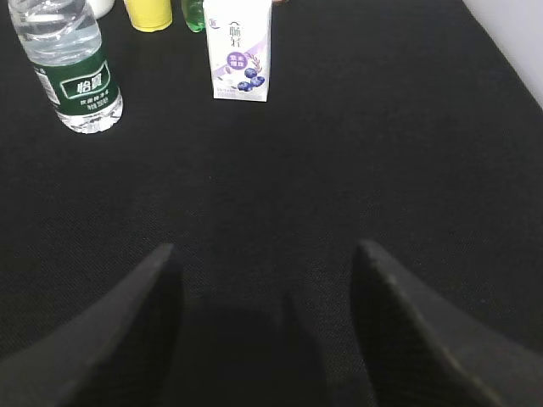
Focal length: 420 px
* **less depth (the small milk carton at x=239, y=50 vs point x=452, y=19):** The small milk carton at x=239, y=50.
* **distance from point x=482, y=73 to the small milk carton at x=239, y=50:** 24.4 centimeters.
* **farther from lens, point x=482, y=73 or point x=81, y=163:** Point x=482, y=73.
